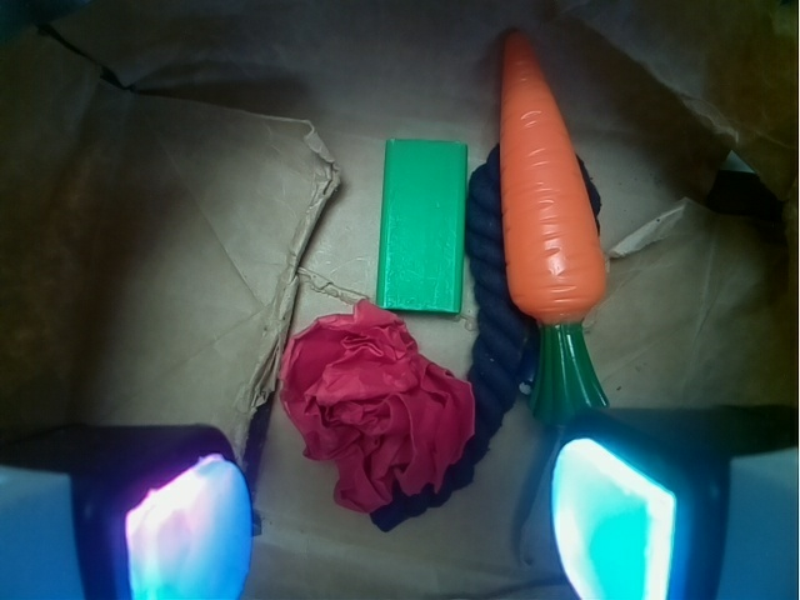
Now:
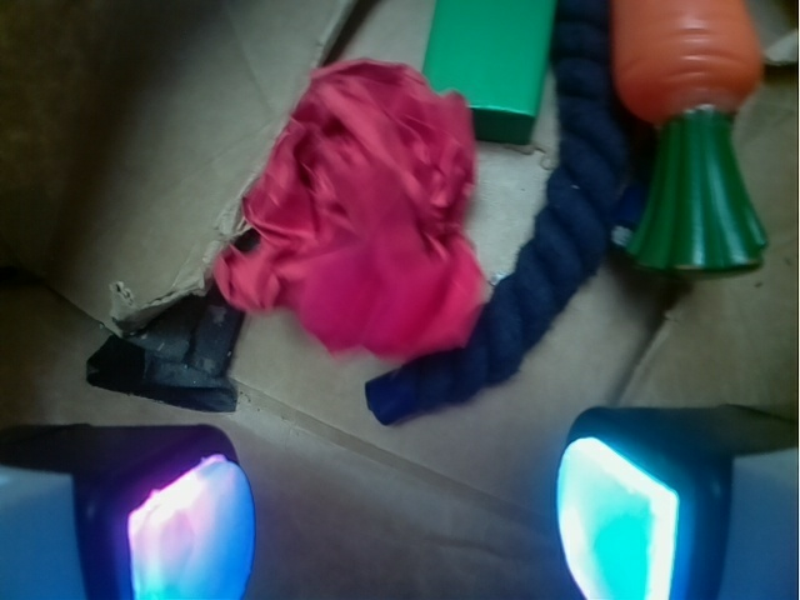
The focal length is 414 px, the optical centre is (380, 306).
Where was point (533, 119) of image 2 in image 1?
[458, 313]
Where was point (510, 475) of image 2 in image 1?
[473, 543]
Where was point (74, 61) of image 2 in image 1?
[63, 259]
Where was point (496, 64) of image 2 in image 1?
[429, 275]
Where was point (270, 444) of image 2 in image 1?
[296, 553]
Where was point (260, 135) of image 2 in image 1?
[252, 321]
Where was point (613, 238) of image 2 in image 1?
[520, 389]
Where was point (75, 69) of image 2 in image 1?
[65, 265]
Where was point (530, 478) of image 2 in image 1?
[487, 542]
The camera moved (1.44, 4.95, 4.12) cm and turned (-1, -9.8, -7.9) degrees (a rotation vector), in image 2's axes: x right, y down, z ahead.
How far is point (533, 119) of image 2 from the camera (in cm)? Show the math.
In image 1: (458, 313)
Lens distortion: small
Without the rotation = (458, 313) rotated by (1, 9.8, 7.9) degrees = (533, 322)
Shift in y = 322 - 119 = 203 px
Pixels from centre = 322 - 306 = 16 px
Depth = (focal length * move down - pixels from centre * move ahead) / shift = (414 * 4.95 - 16 * 4.12) / 203 = (2049.3 - 65.92) / 203 = 1983.38 / 203 = 9.8 cm
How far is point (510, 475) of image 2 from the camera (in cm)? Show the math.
In image 1: (473, 543)
Lens distortion: small
Without the rotation = (473, 543) rotated by (1, 9.8, 7.9) degrees = (514, 560)
Shift in y = 560 - 475 = 85 px
Pixels from centre = 560 - 306 = 254 px
Depth = (focal length * move down - pixels from centre * move ahead) / shift = (414 * 4.95 - 254 * 4.12) / 85 = (2049.3 - 1046.48) / 85 = 1002.82 / 85 = 11.8 cm
